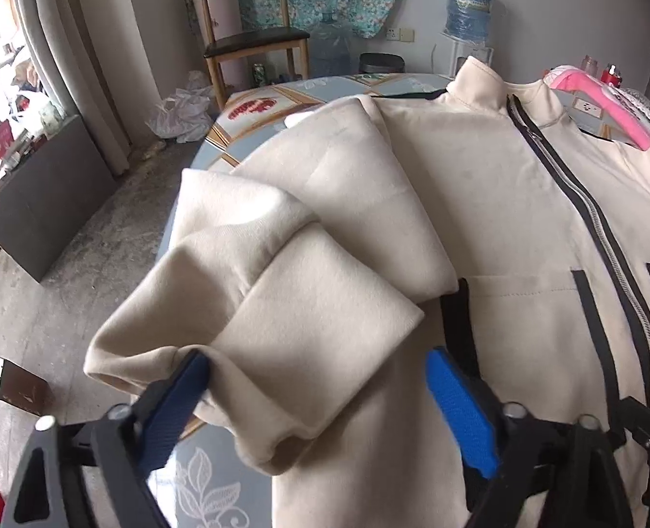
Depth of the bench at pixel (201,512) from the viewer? Its depth is about 94 mm.
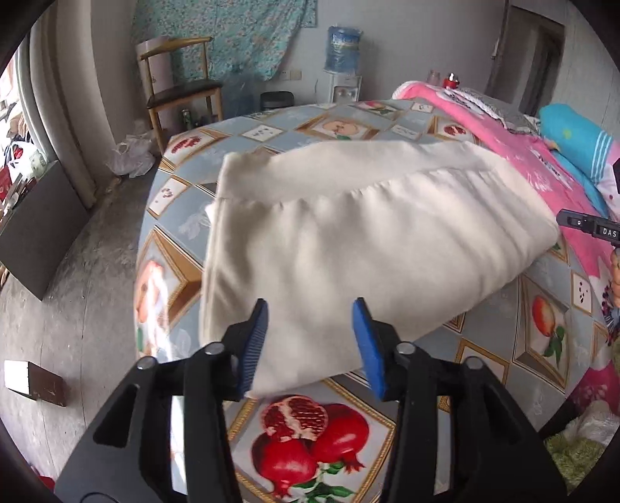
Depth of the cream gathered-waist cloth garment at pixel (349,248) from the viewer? Its depth is about 190 mm.
